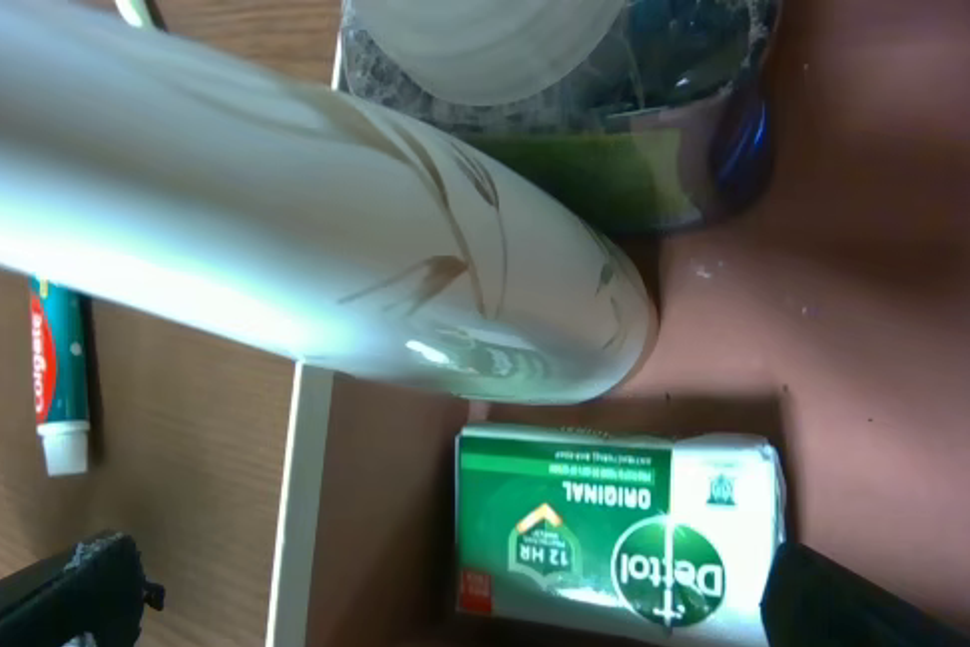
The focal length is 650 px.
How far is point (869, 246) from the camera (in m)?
0.171
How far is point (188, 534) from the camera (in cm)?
27.7
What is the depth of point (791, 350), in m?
0.179
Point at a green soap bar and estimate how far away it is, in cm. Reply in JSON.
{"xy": [621, 528], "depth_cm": 16.7}
